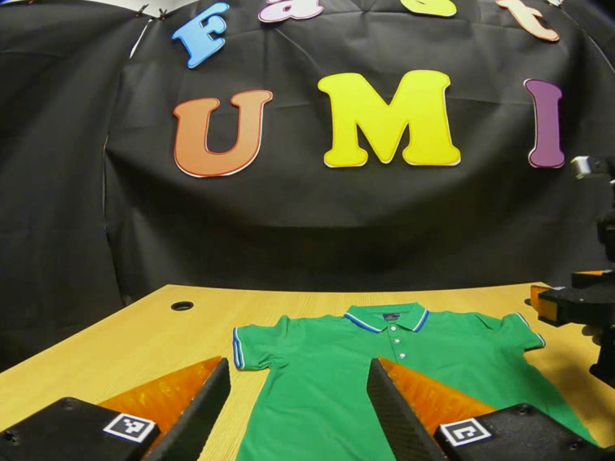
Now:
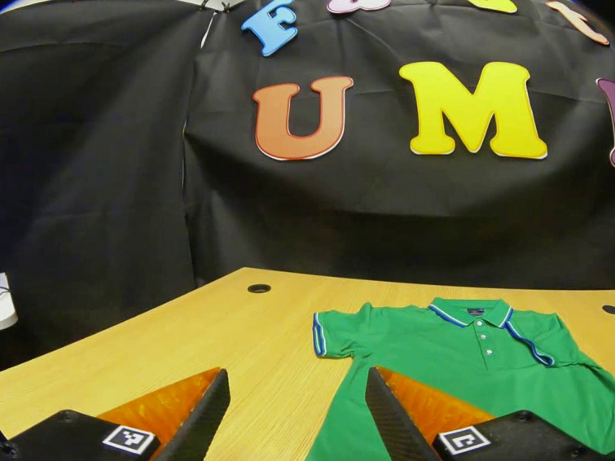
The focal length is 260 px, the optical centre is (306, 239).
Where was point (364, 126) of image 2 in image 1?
[281, 140]
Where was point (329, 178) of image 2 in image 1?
[245, 194]
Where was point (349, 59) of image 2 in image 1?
[270, 72]
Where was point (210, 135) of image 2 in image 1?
[131, 151]
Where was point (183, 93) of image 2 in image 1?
[109, 106]
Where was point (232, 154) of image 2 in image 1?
[152, 171]
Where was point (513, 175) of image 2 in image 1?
[425, 183]
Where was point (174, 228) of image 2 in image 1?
[100, 246]
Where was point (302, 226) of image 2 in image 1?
[220, 241]
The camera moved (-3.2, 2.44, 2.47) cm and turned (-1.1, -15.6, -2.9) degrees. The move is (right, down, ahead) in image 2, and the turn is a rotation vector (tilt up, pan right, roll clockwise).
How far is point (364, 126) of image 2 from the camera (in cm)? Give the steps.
Same point in image 1: (281, 140)
Lens distortion: too large to triangulate
Depth ≈ 55.6 cm
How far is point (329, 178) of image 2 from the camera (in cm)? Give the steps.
Same point in image 1: (245, 194)
Lens distortion: too large to triangulate
Depth ≈ 60.7 cm
